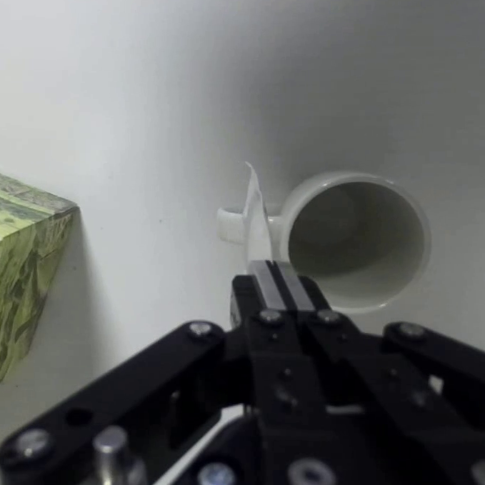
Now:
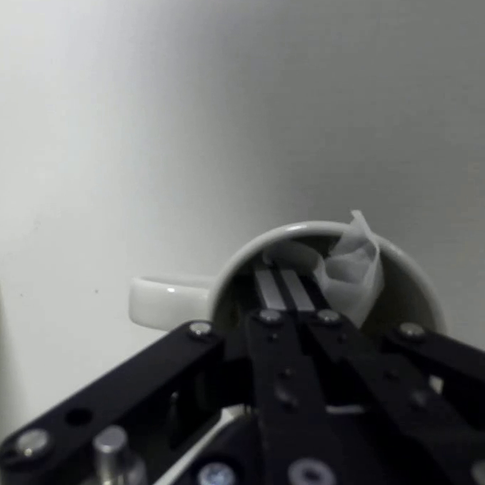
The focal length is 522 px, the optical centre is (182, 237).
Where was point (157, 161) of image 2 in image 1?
[202, 120]
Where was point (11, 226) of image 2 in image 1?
[91, 177]
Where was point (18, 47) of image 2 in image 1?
[87, 36]
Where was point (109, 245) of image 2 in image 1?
[169, 186]
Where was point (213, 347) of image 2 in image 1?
on the gripper
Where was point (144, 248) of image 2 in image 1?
[196, 186]
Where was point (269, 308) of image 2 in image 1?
on the gripper
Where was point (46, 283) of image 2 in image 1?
[122, 219]
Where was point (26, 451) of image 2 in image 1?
on the gripper
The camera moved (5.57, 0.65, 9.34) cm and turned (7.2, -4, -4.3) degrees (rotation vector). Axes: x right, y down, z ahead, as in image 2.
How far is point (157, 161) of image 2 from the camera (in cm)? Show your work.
Match in image 1: (202, 120)
Lens distortion: small
With the camera's turn undone = (202, 120) rotated by (-7.2, 4, 4.3) degrees = (244, 190)
Disparity in x = 244 − 157 = 87 px
Pixels from centre = 244 − 182 = 62 px
Depth = (focal length × move right − pixels from centre × move ahead) / disparity = (522 × 5.57 − 62 × 9.34) / 87 = (2907.54 − 579.08) / 87 = 2328.46 / 87 = 26.8 cm
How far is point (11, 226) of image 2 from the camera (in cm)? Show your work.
Match in image 1: (91, 177)
Lens distortion: small
With the camera's turn undone = (91, 177) rotated by (-7.2, 4, 4.3) degrees = (131, 238)
Disparity in x = 131 − 11 = 120 px
Pixels from centre = 131 − 182 = -51 px
Depth = (focal length × move right − pixels from centre × move ahead) / disparity = (522 × 5.57 − (-51) × 9.34) / 120 = (2907.54 − (-476.34)) / 120 = 3383.88 / 120 = 28.2 cm
